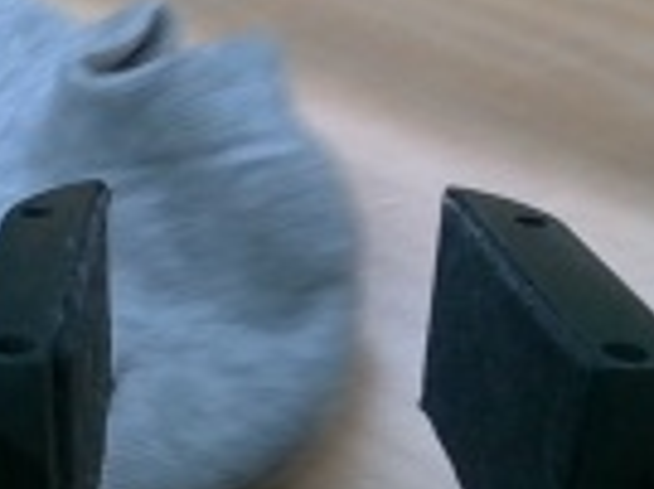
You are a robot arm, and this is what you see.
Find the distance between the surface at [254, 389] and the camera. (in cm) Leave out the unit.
12.0
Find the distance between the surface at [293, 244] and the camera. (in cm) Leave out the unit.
11.8
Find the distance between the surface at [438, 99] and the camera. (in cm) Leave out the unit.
17.5
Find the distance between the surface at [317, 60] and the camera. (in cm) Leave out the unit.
18.3
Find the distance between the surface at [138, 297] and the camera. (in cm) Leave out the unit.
13.7
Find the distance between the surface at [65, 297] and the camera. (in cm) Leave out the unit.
7.6
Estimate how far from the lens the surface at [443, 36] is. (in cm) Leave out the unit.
18.3
